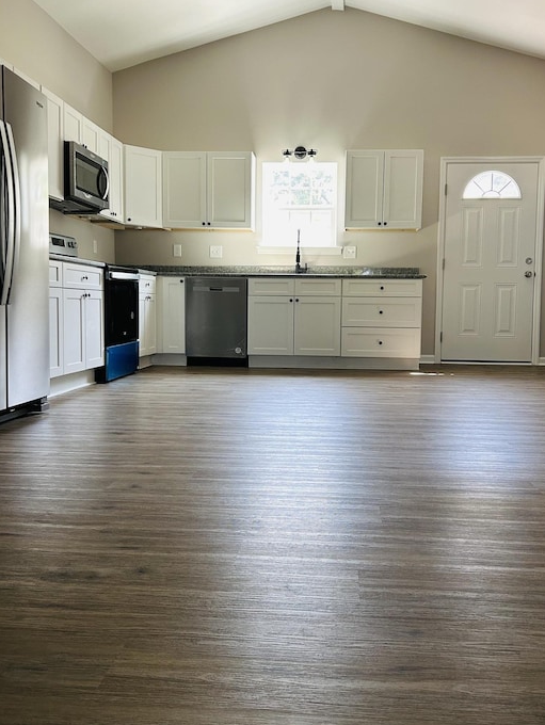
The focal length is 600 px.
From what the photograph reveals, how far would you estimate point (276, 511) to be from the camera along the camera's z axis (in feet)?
5.93

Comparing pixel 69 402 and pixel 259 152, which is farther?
pixel 259 152

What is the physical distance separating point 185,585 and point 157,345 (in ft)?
14.8

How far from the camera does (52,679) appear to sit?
101 centimetres

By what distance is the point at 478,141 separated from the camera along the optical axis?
229 inches

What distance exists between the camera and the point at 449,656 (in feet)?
3.51

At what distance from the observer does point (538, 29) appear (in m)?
5.11

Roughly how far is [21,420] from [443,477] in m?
2.20

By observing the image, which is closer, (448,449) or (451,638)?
(451,638)

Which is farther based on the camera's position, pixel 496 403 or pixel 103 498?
pixel 496 403

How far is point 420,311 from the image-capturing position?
5501 mm

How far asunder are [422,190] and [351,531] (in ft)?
16.1

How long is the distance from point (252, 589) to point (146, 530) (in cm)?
46

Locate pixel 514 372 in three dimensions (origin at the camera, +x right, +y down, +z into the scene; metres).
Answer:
(2.21, 0.09, 5.40)

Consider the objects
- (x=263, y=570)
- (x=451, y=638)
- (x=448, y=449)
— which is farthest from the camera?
(x=448, y=449)

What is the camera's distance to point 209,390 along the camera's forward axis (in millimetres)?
4233

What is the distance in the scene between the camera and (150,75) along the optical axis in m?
6.03

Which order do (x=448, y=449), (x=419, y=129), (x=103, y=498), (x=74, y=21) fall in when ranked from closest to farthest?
(x=103, y=498)
(x=448, y=449)
(x=74, y=21)
(x=419, y=129)

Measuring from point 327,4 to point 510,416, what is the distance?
4.61 meters

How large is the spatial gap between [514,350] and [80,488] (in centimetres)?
505

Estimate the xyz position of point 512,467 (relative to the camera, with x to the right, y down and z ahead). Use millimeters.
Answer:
(937, 409, 2320)

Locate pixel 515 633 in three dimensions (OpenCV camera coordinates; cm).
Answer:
(46, 52, 114)

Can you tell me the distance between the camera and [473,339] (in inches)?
237
